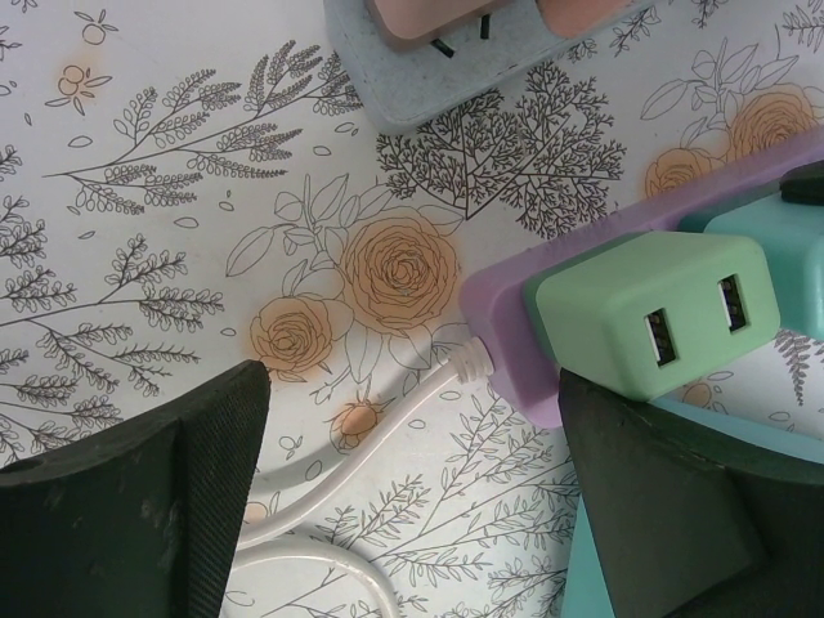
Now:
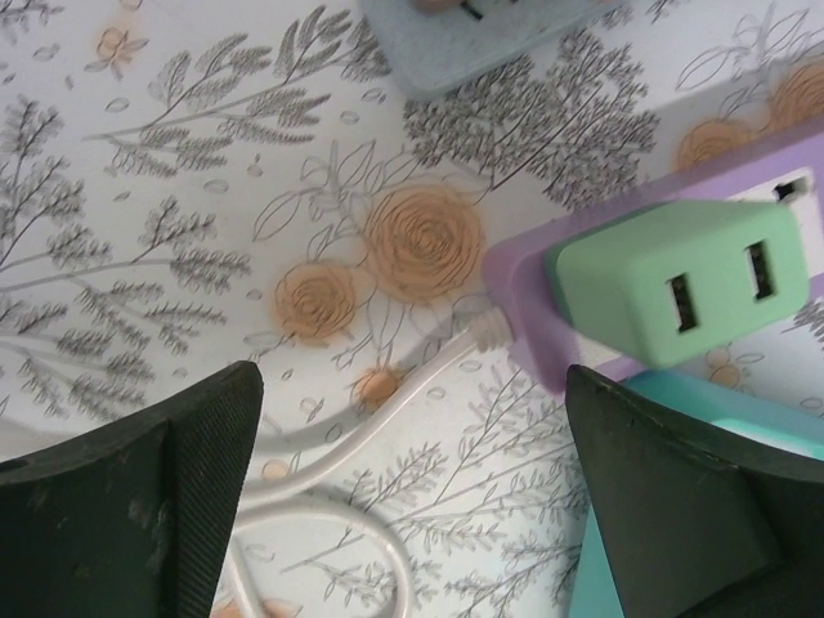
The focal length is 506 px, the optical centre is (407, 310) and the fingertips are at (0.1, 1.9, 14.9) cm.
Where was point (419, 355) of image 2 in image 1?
[399, 387]
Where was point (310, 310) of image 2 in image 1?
[287, 346]
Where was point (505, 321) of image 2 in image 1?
[484, 350]
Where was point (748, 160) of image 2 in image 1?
[713, 189]
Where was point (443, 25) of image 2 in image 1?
[415, 62]
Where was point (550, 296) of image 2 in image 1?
[529, 327]
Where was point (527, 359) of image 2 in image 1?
[507, 387]
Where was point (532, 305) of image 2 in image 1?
[511, 335]
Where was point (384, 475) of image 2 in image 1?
[366, 510]
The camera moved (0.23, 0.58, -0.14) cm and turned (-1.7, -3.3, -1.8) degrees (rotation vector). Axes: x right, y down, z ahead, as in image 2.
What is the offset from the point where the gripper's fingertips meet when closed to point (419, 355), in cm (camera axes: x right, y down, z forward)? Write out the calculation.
Match in image 1: (399, 387)
Lens distortion: small
Without the rotation = (399, 387) rotated by (1.7, 3.3, 1.8) degrees = (426, 372)
Disparity in y = 372 − 355 = 17 px
Pixels from centre = 372 − 310 = 62 px
Depth = (focal length × move down − pixels from centre × move ahead) / disparity = (506 × 0.58 − 62 × (-0.14)) / 17 = (293.48 − (-8.68)) / 17 = 302.16 / 17 = 17.8 cm
Right of the camera = (x − centre x) × depth / focal length = (419 − 407) × 17.8 / 506 = 0.4 cm
Down from the camera = (y − centre y) × depth / focal length = (355 − 310) × 17.8 / 506 = 1.6 cm
From the fingertips = (right, down, depth) − fingertips = (0.4, 1.6, 17.8) − (0.1, 1.9, 14.9) = (0.3, -0.3, 2.9) cm
Would the fingertips close on that exact spot? no
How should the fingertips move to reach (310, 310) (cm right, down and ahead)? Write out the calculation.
Match in image 1: (287, 346)
Lens distortion: small
Without the rotation = (287, 346) rotated by (1.7, 3.3, 1.8) degrees = (317, 327)
Disparity in y = 327 − 310 = 17 px
Pixels from centre = 327 − 310 = 17 px
Depth = (focal length × move down − pixels from centre × move ahead) / disparity = (506 × 0.58 − 17 × (-0.14)) / 17 = (293.48 − (-2.38)) / 17 = 295.86 / 17 = 17.4 cm
Right of the camera = (x − centre x) × depth / focal length = (310 − 407) × 17.4 / 506 = -3.3 cm
Down from the camera = (y − centre y) × depth / focal length = (310 − 310) × 17.4 / 506 = 0.0 cm
From the fingertips = (right, down, depth) − fingertips = (-3.3, 0.0, 17.4) − (0.1, 1.9, 14.9) = (-3.4, -1.9, 2.5) cm
Would the fingertips close on that exact spot? no
